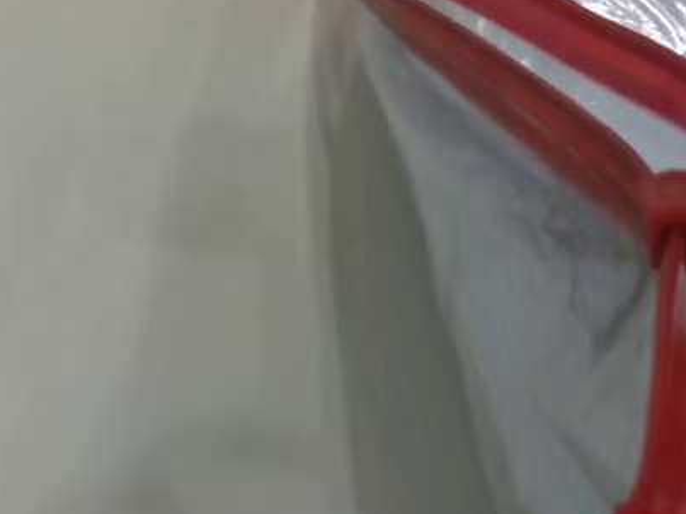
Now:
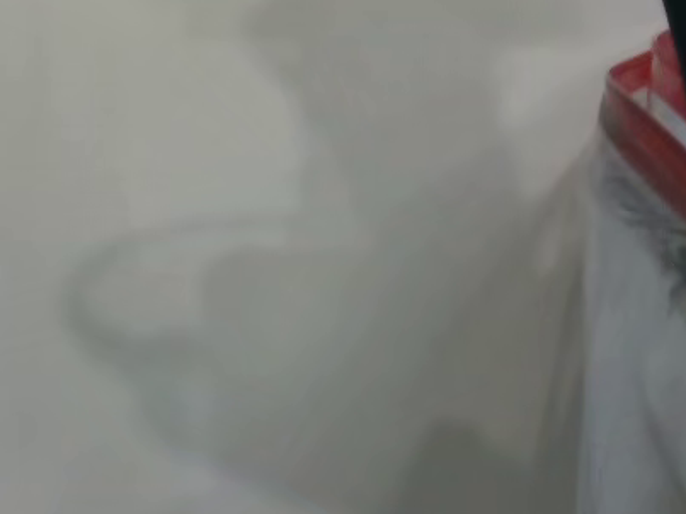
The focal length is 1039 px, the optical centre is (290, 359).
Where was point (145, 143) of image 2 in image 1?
out of view
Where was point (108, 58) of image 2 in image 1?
out of view
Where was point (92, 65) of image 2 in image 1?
out of view
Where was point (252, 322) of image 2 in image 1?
out of view
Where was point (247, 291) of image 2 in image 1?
out of view
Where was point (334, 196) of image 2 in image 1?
out of view
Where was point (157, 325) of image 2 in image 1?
out of view
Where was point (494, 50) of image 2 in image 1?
out of view
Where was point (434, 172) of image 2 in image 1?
out of view
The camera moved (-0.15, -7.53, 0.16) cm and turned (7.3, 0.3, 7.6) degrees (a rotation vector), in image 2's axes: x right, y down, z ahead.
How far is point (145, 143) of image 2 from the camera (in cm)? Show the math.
In image 1: out of view, so can't triangulate
Depth ≈ 34.6 cm
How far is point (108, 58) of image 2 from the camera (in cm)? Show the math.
In image 1: out of view, so can't triangulate
Depth ≈ 36.6 cm
